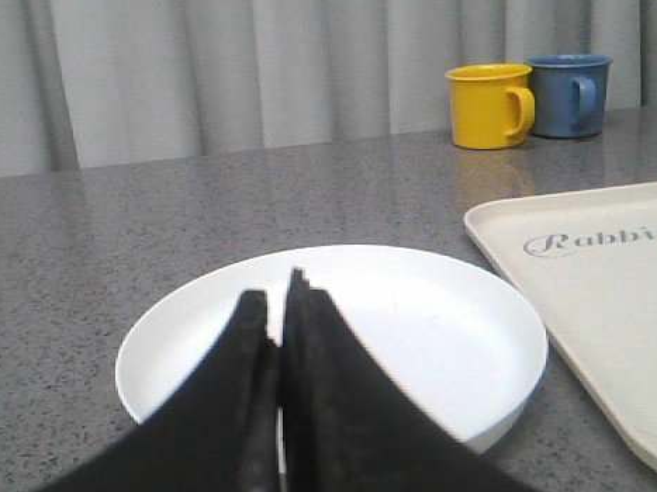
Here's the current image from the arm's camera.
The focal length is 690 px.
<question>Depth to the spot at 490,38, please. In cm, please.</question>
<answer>71.5 cm</answer>
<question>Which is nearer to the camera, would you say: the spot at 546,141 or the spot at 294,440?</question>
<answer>the spot at 294,440</answer>
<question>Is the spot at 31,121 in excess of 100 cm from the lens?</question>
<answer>no</answer>
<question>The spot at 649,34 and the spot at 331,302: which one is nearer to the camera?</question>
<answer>the spot at 331,302</answer>
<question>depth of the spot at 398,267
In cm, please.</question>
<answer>38.6 cm</answer>
